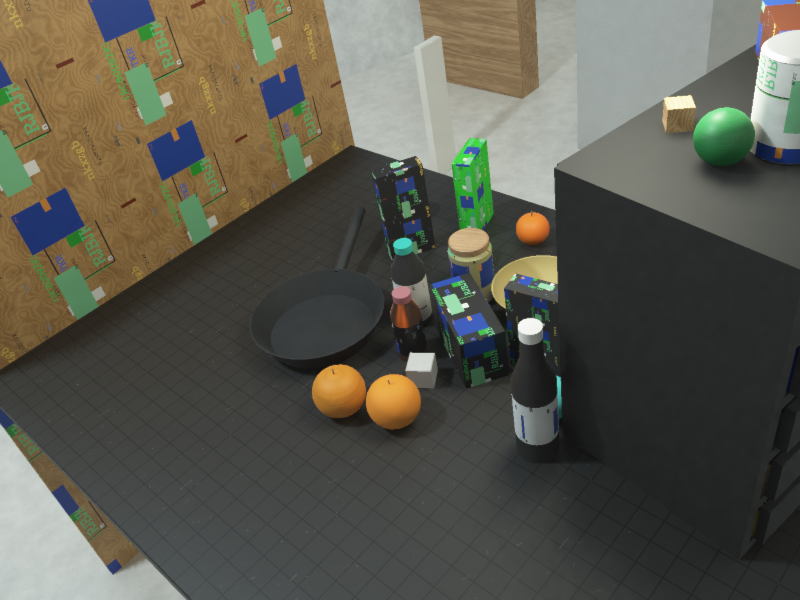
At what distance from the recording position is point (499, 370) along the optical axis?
117.7 centimetres

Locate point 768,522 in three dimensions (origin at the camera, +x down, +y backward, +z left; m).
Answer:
(0.254, -0.864, -0.421)

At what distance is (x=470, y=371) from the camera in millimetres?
1161

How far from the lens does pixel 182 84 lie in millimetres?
1477

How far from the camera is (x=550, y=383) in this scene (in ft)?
3.171

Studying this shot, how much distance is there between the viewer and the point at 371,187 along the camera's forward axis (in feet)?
5.569

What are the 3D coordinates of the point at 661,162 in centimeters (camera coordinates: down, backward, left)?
(-14.3, -78.6, -27.2)

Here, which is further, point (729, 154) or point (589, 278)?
point (589, 278)

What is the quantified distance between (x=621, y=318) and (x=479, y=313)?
34.4 centimetres

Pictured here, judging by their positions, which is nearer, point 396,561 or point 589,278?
point 589,278

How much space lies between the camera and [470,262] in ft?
4.134

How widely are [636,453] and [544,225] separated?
557mm

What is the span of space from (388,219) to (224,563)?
675 millimetres

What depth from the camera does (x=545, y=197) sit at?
2.716 metres

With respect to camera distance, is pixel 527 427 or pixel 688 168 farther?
pixel 527 427

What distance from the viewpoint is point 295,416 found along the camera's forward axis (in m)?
1.194

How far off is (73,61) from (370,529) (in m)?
0.940
